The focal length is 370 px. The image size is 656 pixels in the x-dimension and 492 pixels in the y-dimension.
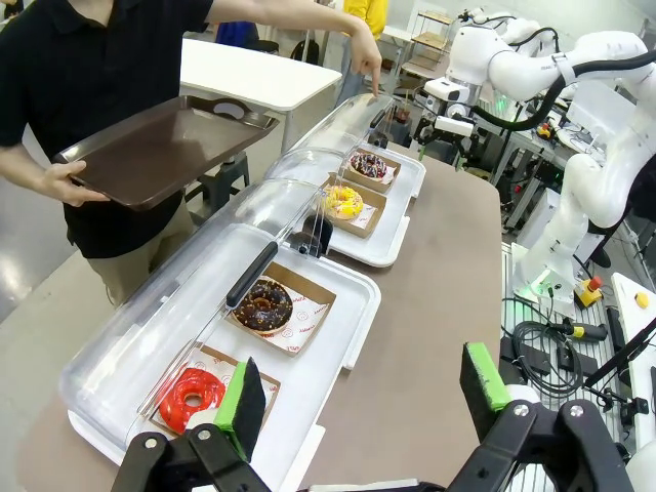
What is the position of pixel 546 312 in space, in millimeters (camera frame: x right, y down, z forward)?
(618, 171, 913)

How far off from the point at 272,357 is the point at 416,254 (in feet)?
1.24

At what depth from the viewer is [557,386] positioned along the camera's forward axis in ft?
2.36

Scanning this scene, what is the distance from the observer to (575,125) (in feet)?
7.01

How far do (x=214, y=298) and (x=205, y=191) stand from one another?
61.79 inches

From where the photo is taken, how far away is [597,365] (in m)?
0.79

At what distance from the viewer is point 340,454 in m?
0.44

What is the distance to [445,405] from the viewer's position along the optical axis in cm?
51.8

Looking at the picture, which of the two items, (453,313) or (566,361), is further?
(566,361)

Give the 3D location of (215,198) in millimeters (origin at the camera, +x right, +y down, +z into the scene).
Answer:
(-548, -261, 1757)

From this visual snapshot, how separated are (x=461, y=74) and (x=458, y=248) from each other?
379 mm

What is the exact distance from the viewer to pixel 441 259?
75.2 cm

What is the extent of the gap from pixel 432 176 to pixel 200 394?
820mm

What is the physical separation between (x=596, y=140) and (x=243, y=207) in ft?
8.74

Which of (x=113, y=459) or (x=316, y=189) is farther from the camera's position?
(x=316, y=189)

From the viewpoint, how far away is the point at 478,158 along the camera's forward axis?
2.96 m

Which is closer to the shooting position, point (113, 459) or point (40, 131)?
point (113, 459)

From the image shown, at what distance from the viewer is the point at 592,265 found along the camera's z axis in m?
2.64

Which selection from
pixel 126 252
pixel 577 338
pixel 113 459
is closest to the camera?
pixel 113 459

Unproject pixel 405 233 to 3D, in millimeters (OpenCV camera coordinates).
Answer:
(168, -39, 787)

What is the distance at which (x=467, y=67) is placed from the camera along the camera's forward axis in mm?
667

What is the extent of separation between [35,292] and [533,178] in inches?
122.23

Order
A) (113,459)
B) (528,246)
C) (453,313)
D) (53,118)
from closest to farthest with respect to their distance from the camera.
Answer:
(113,459) < (53,118) < (453,313) < (528,246)
